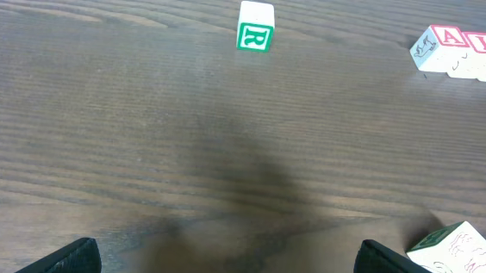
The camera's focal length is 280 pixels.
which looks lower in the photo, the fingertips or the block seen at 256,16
the fingertips
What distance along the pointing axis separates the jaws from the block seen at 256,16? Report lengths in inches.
around 7.9 inches
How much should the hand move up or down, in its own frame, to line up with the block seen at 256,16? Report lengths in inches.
2.9 inches up
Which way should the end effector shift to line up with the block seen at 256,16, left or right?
right
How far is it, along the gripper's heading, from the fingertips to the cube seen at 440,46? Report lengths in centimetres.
around 19.9 centimetres
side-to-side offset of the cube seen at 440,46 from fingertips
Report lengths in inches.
7.7 inches to the right
